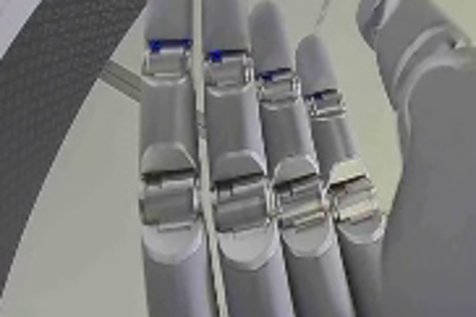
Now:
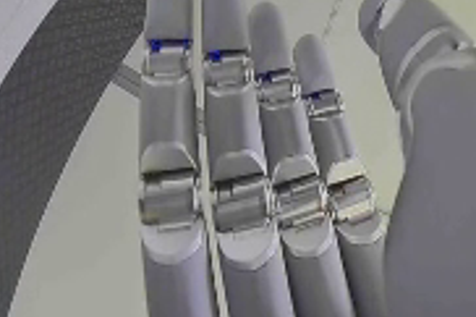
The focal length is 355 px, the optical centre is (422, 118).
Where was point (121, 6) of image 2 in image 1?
[109, 1]
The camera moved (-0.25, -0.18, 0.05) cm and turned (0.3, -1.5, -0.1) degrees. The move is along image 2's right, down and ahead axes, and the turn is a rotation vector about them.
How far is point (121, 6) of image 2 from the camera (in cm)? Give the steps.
Match in image 1: (109, 1)
Lens distortion: too large to triangulate
Depth by eye ≈ 22.1 cm
